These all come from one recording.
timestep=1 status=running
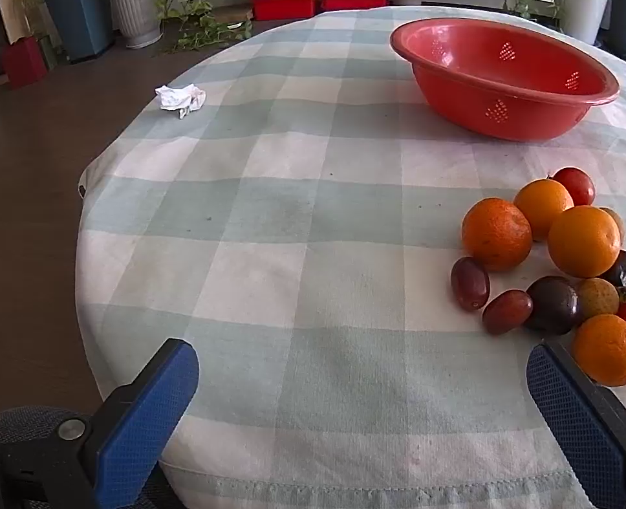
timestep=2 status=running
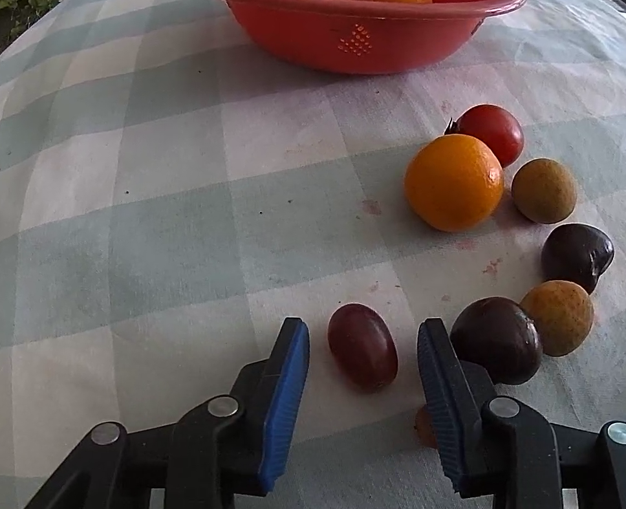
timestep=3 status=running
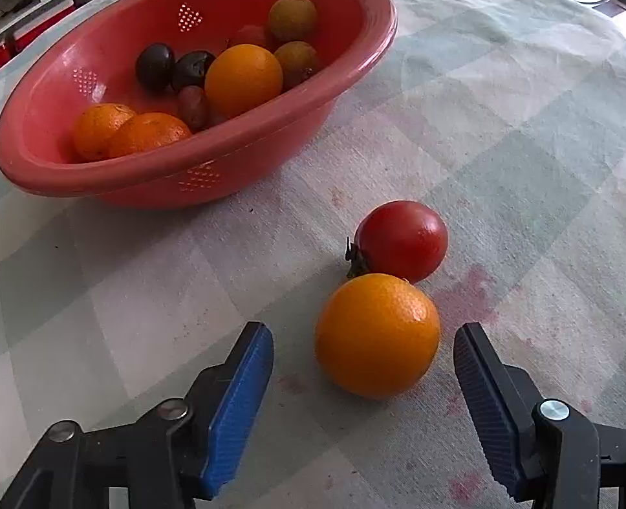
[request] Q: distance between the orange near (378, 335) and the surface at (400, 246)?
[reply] Somewhere around 33 millimetres.
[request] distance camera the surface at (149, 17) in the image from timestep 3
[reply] I'd say 207 millimetres.
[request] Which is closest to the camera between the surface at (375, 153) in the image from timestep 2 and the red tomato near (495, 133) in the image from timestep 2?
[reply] The red tomato near (495, 133) in the image from timestep 2 is in front.
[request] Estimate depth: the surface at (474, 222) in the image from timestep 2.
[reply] I'd say 136 millimetres.
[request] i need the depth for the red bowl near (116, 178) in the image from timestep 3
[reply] Looks like 102 millimetres.
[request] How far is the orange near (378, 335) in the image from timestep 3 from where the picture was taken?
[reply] 104 millimetres.
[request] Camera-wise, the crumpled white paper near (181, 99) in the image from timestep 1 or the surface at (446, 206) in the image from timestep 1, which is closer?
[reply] The surface at (446, 206) in the image from timestep 1, by the look of it.
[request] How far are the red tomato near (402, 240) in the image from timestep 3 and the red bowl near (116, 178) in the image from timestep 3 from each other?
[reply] roughly 88 millimetres
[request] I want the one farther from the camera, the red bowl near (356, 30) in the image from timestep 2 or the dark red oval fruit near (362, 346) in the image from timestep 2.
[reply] The red bowl lies farther out.
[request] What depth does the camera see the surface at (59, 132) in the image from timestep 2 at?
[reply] 186 millimetres.
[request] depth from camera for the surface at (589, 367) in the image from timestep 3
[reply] Around 116 millimetres.
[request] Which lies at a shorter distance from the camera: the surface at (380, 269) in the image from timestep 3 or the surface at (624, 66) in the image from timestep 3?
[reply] The surface at (380, 269) in the image from timestep 3 is closest.
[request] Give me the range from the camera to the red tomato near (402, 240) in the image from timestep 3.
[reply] About 123 millimetres from the camera.
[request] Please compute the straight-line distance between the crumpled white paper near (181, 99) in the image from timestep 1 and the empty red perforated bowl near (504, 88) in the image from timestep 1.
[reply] About 266 millimetres.
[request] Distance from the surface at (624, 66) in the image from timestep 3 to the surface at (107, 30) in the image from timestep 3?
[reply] About 357 millimetres.
